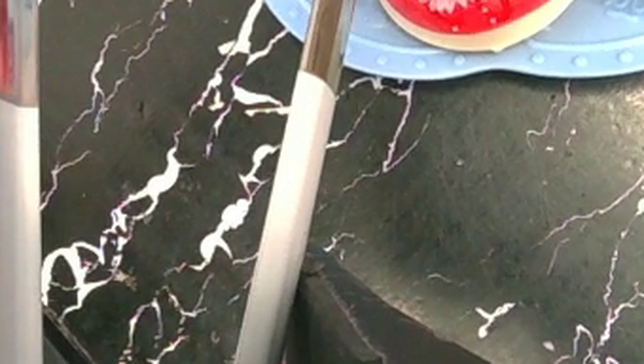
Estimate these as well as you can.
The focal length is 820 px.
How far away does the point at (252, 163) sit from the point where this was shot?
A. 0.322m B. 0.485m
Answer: A.
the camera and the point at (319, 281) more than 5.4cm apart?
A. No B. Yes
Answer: B.
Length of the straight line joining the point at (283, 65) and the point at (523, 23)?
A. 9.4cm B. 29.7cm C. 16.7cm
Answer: A.
